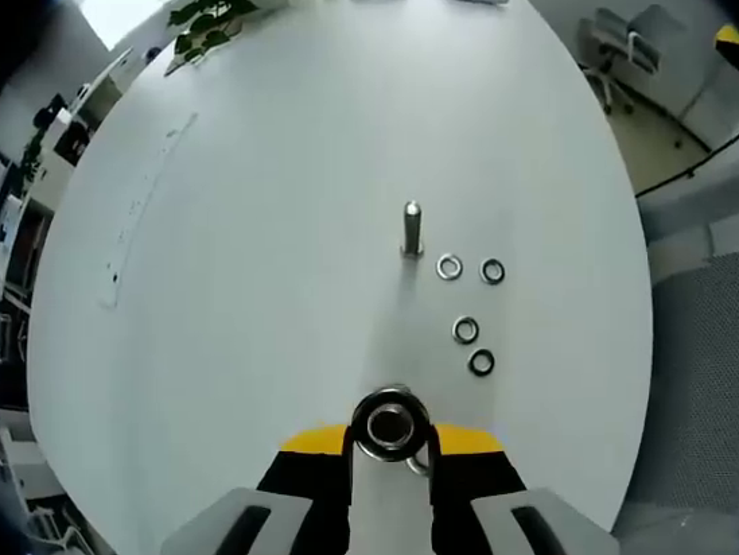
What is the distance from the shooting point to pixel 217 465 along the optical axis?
0.588 feet

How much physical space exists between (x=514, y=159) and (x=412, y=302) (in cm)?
16.6

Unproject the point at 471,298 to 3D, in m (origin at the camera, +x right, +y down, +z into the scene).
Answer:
(0.073, 0.014, 0.193)

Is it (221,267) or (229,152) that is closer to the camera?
(221,267)

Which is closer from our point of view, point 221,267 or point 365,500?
point 365,500

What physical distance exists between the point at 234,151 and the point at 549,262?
0.33 m

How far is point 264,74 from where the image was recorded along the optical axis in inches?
12.54

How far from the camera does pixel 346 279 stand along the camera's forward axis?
0.687ft

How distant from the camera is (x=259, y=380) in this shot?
196 millimetres

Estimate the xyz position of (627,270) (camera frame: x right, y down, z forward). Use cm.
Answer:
(23.4, -1.3, 18.0)

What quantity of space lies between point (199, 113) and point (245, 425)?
41.2cm

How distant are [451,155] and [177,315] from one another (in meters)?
0.29

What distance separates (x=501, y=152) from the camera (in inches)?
8.93

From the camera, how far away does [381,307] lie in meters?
0.20

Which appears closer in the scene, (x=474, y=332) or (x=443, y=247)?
(x=474, y=332)

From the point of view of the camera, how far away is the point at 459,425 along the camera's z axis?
0.556 ft

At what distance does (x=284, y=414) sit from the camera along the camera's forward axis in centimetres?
18.7

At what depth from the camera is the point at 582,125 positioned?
23.1 centimetres

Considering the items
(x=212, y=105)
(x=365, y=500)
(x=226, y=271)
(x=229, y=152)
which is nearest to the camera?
(x=365, y=500)

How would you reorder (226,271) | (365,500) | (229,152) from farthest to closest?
(229,152) → (226,271) → (365,500)

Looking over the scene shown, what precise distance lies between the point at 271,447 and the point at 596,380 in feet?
0.86

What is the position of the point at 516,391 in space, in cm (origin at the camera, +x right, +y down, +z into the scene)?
(10.3, 7.9, 17.0)

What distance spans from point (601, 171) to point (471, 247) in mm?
189
